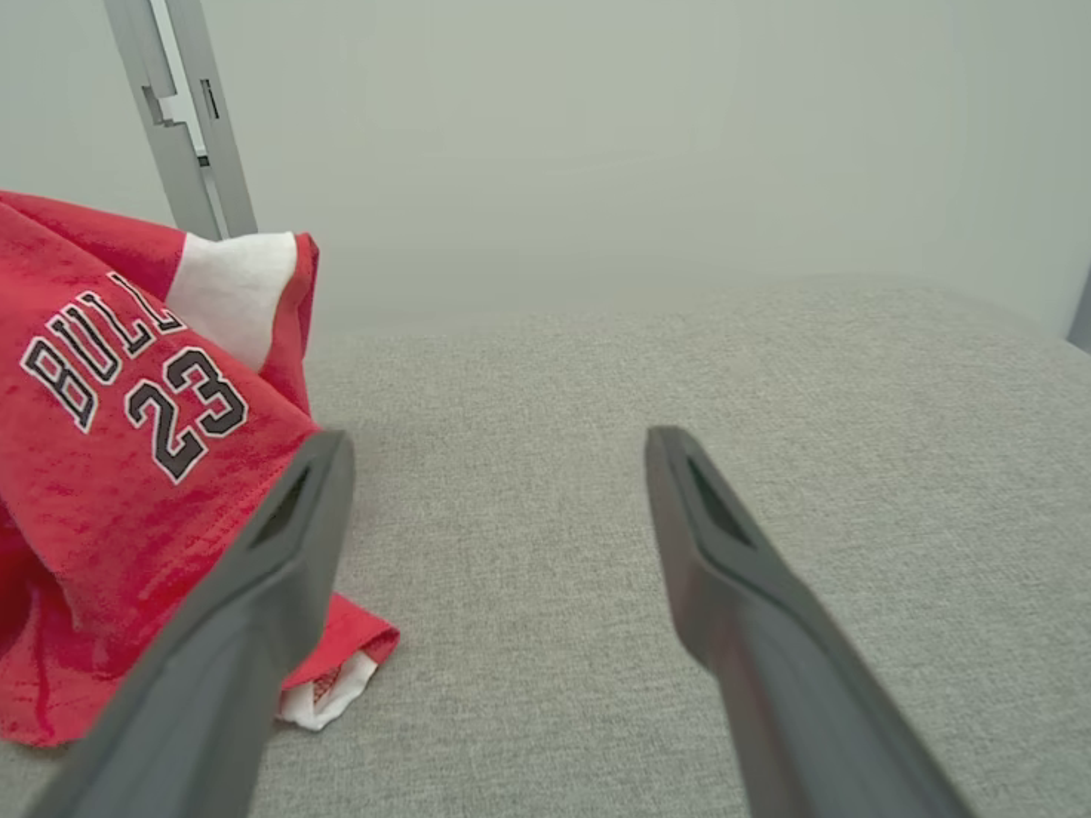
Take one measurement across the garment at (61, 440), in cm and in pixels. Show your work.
Physical size ≈ 16.2 cm
Edge pixels: (17, 740), (96, 211)
Size in the image = √((96 - 17)² + (740 - 211)²) = 535 px
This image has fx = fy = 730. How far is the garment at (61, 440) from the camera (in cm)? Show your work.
Distance = focal length · physical size / size in the image = 730 · 16.2 / 535 = 22.1 cm
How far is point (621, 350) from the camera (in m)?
0.408
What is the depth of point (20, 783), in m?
0.212
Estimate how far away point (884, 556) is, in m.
0.258
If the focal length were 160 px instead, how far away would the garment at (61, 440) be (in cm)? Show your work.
Distance = focal length · physical size / size in the image = 160 · 16.2 / 535 = 4.8 cm
